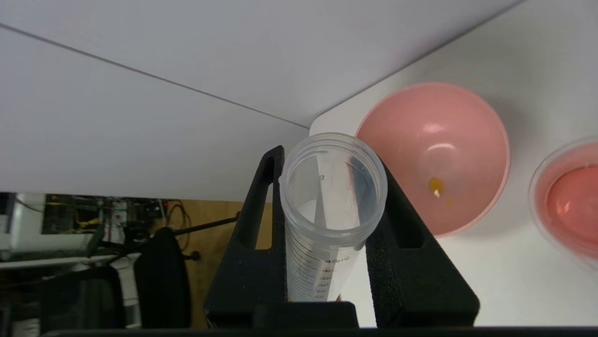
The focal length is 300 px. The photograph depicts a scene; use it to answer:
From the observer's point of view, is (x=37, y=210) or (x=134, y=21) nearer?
(x=134, y=21)

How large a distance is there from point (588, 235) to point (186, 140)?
0.481 metres

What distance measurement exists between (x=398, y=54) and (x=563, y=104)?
0.168 metres

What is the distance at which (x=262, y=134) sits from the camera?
1.636ft

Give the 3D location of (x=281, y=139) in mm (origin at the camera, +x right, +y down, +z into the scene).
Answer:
(-25, -48, 534)

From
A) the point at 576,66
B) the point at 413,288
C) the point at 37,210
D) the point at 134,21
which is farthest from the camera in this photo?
the point at 37,210

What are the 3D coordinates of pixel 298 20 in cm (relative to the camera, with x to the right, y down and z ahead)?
(0.3, -13.7, 28.3)

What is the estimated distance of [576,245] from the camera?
0.259 m

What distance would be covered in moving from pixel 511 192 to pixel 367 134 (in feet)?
0.507

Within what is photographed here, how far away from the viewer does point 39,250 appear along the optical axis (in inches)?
84.09

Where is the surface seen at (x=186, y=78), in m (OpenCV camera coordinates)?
(-0.121, -0.097, 0.333)

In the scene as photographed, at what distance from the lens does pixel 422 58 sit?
37.5 cm

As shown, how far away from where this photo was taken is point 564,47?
284 millimetres

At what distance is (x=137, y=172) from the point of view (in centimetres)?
53.8

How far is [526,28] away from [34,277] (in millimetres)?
2880

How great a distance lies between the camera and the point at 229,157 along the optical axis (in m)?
0.561

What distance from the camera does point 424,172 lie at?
1.144ft

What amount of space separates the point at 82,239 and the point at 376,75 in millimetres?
2693

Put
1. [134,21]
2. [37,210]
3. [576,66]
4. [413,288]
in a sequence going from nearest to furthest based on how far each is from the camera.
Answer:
[413,288]
[134,21]
[576,66]
[37,210]

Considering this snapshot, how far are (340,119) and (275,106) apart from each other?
98 millimetres

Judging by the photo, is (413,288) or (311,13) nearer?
(413,288)

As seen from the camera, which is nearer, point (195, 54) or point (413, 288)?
point (413, 288)

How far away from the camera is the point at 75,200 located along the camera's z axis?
2312 mm
